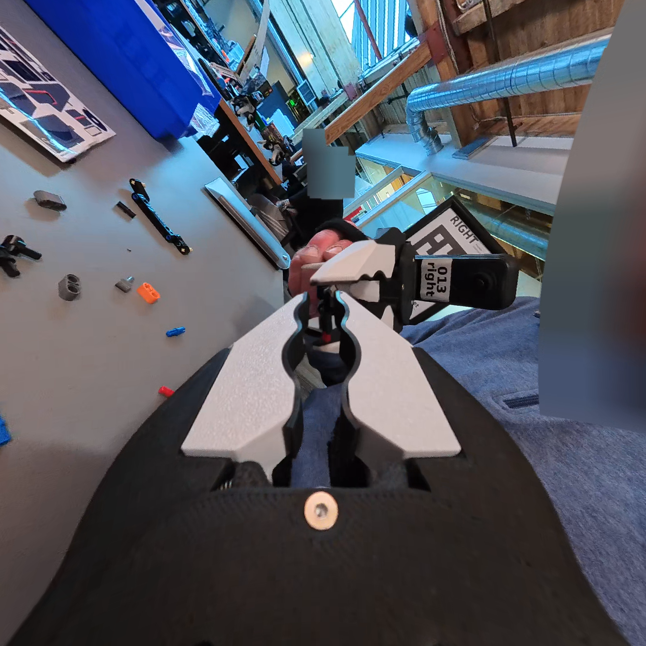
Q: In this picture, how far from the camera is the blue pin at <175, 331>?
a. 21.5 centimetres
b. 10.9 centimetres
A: a
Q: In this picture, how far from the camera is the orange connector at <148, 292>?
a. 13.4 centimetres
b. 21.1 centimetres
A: b
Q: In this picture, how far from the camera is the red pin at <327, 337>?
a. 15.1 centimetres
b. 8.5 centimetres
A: a
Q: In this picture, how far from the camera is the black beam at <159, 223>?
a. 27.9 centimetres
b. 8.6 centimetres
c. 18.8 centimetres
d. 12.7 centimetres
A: a
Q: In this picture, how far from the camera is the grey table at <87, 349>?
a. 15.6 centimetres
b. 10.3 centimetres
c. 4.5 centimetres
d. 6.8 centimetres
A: a
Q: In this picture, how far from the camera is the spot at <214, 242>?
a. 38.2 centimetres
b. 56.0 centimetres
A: a
